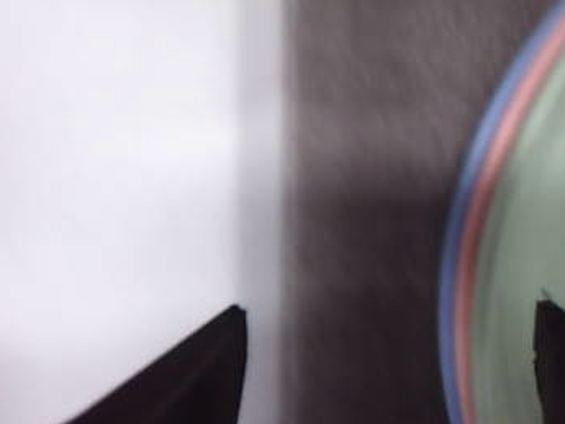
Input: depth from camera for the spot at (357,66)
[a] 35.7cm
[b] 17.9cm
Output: [b]
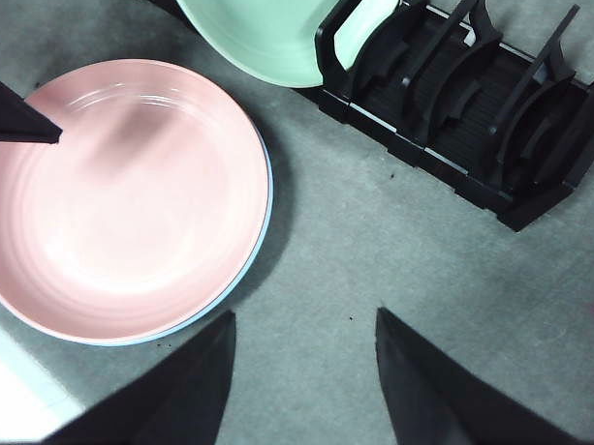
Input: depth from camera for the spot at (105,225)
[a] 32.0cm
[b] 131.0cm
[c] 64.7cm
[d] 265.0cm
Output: [a]
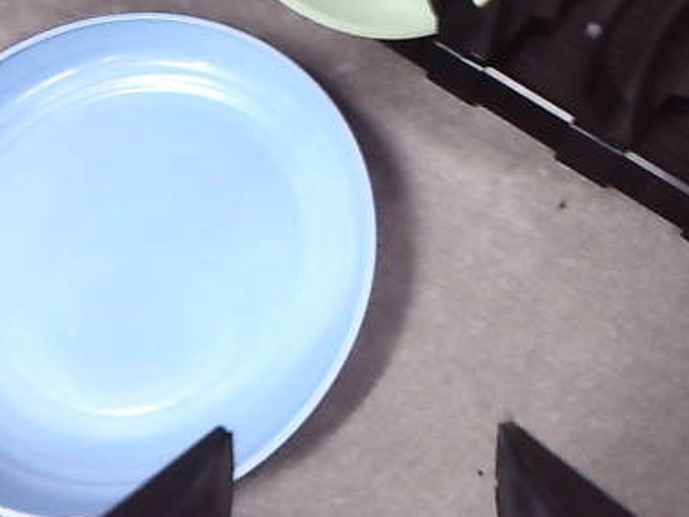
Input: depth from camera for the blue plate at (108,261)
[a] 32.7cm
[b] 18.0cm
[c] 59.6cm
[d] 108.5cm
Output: [a]
